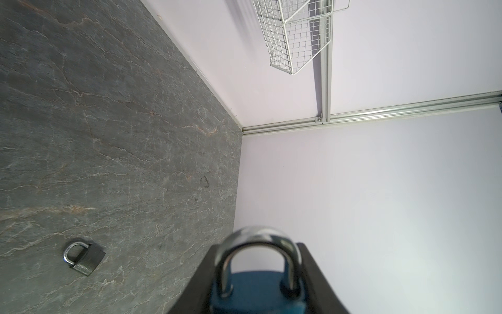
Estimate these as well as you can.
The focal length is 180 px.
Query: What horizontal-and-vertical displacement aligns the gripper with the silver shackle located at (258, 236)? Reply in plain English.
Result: In the wrist camera view, aligning the jaws with the silver shackle located at (258, 236) takes a move of 3 millimetres right and 28 millimetres up.
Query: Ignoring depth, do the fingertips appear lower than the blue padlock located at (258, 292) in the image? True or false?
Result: False.
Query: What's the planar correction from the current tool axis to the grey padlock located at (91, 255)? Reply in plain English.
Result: The in-plane displacement from the gripper axis to the grey padlock located at (91, 255) amounts to 242 millimetres left and 157 millimetres down.
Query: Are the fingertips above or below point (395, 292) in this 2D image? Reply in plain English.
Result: The fingertips appear above point (395, 292) in the 2D image.
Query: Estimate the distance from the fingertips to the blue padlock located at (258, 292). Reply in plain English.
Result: The blue padlock located at (258, 292) lies roughly 20 millimetres from the fingertips.
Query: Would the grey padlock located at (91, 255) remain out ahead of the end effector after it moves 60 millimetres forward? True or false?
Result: true
